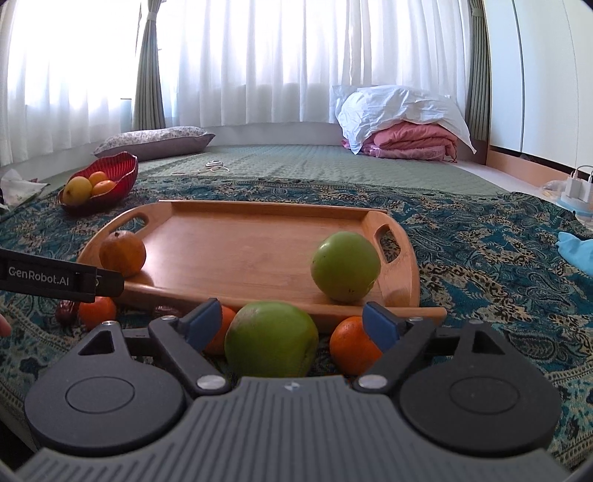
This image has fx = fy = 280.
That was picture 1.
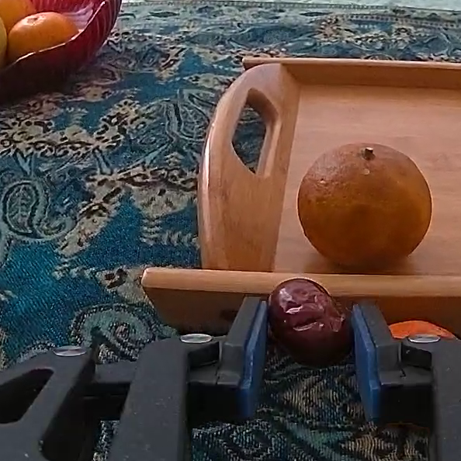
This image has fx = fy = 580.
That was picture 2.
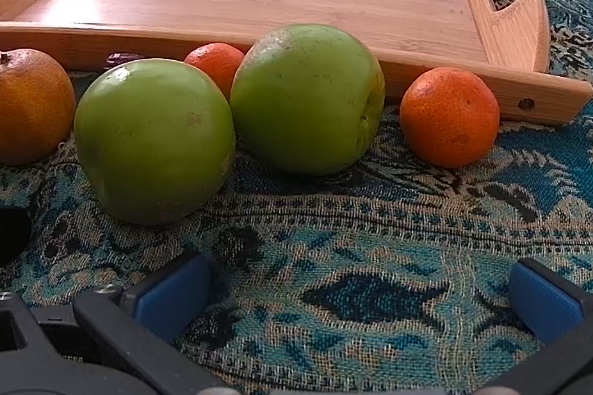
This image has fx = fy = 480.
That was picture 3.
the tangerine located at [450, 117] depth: 18.0 centimeters
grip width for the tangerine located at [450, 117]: 4.1 centimeters
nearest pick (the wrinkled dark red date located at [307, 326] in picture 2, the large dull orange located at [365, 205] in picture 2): the wrinkled dark red date
